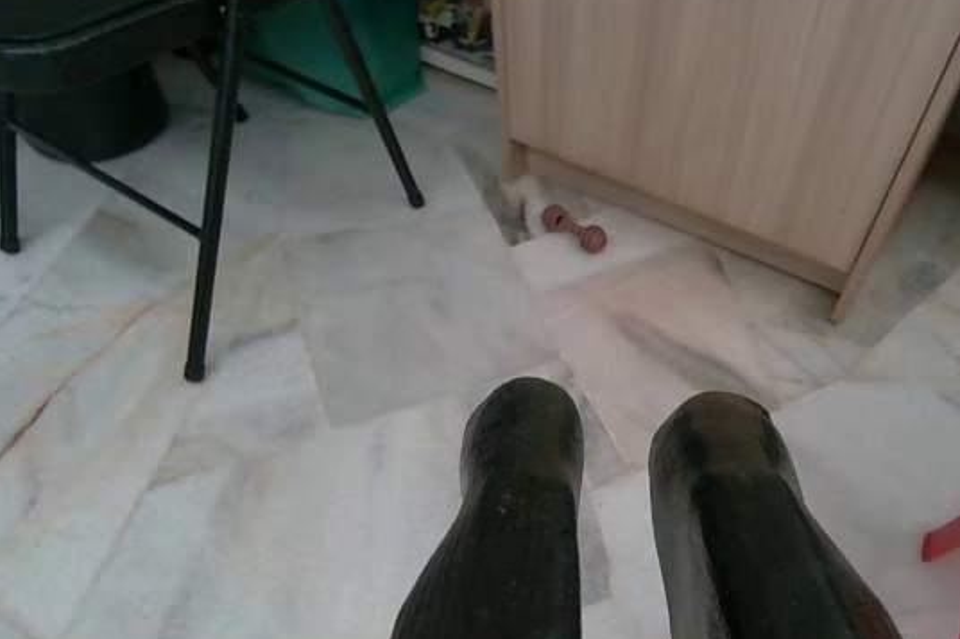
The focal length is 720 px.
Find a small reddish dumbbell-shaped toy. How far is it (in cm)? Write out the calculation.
Position in the image: (556, 217)
Edge pixels: (543, 211), (606, 246)
Span in pixels = sqrt((606 - 543)**2 + (246 - 211)**2) = 72 px
Real span ~ 11.2 cm
Distance = focal length * real span / span in pixels = 720 * 11.2 / 72 = 112.0 cm
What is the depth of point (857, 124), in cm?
79.3
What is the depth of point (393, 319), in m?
0.990
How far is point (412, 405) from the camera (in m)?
0.908
